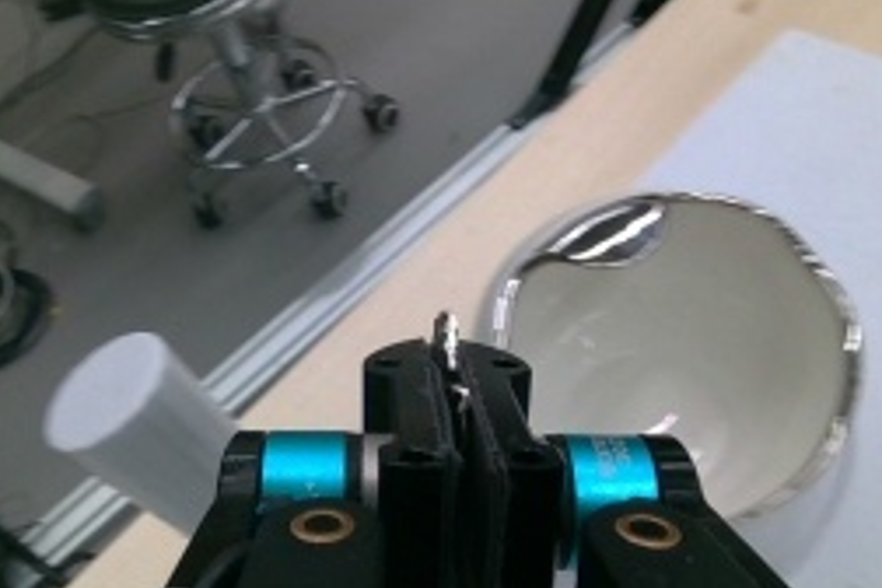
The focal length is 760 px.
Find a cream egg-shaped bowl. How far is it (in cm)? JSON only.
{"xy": [677, 355], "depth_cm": 32.4}
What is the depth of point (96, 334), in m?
1.336
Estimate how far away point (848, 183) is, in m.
0.386
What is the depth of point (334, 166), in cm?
140.0
